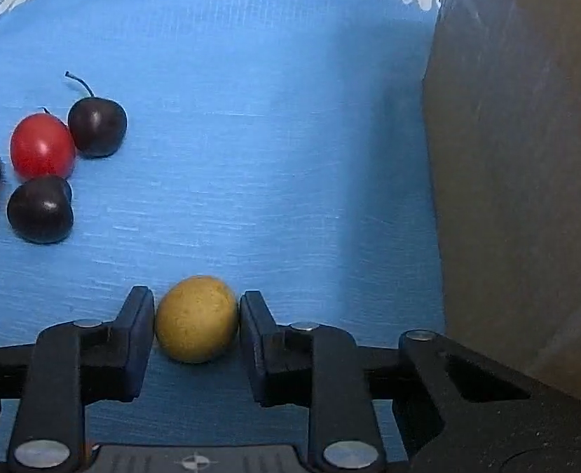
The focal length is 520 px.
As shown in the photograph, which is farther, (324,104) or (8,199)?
(324,104)

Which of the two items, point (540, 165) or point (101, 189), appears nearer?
point (540, 165)

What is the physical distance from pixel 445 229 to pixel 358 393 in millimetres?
128

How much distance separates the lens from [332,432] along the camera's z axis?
67 millimetres

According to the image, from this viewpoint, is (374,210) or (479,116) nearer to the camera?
(479,116)

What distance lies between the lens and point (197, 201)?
21.1 centimetres

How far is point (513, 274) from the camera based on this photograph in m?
0.13

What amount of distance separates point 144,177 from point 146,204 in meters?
0.01

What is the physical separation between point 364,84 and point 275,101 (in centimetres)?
4.8

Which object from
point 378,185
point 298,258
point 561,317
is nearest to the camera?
point 561,317

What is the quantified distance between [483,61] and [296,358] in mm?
124

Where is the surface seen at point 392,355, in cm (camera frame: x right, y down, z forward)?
(2.0, 2.3, 9.7)

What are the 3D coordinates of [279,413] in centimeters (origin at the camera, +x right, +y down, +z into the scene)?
(-0.2, 5.6, 16.1)

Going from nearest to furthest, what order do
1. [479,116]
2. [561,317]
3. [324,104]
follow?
[561,317] < [479,116] < [324,104]

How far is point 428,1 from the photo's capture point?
0.995ft

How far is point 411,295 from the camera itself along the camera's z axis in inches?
7.38

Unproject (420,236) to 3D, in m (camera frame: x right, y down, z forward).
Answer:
(0.052, 0.001, 0.204)

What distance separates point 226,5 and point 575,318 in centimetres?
26.2

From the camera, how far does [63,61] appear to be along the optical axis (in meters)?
0.25

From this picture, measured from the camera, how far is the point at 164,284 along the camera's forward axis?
188mm

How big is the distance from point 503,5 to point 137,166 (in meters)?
0.16

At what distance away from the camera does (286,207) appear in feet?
0.69

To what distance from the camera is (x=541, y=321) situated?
11.3cm
